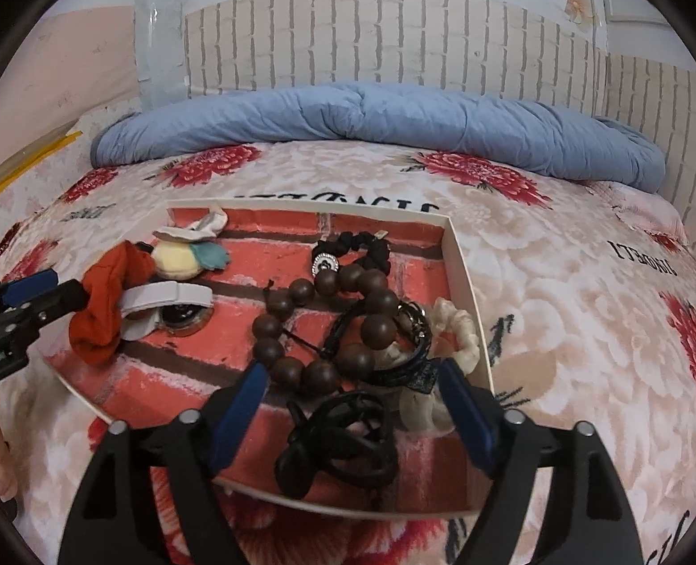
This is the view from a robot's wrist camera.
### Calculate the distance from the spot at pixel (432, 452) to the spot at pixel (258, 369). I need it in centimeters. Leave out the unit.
9.8

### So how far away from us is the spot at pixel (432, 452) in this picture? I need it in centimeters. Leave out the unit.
11.8

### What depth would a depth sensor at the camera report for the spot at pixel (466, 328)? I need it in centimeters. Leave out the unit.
13.6

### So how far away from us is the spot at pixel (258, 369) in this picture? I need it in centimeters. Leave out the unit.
9.9

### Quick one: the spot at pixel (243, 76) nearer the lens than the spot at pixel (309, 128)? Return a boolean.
false

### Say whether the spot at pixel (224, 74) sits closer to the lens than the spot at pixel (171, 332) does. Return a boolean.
false

